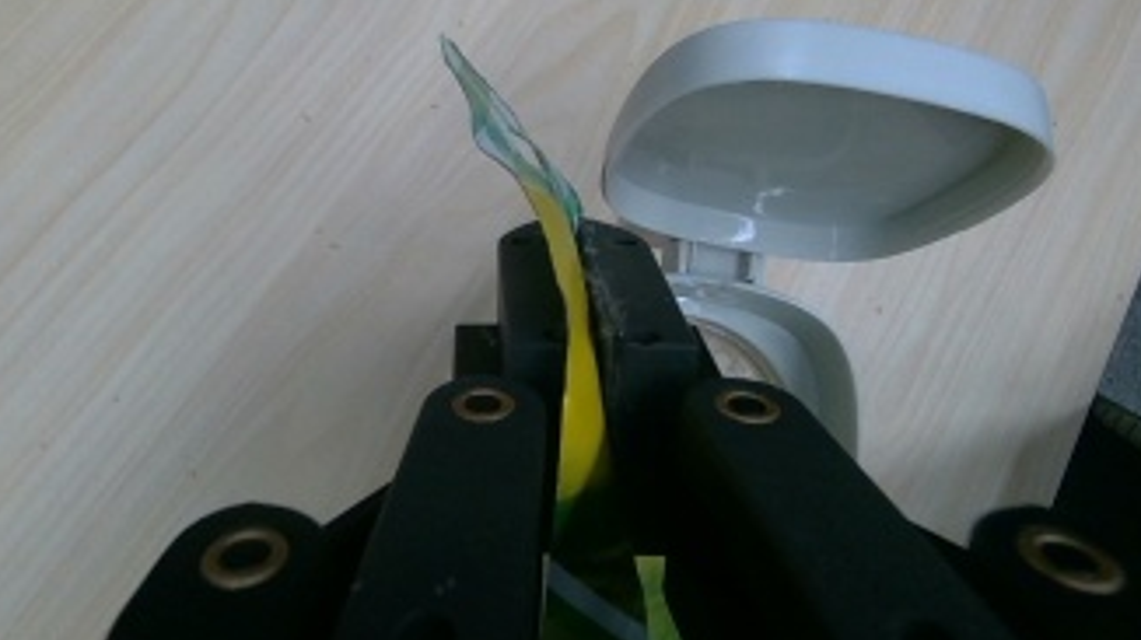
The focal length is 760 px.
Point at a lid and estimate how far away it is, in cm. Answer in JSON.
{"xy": [824, 141], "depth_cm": 14.6}
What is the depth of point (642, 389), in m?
0.082
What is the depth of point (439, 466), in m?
0.064
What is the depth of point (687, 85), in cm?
12.3
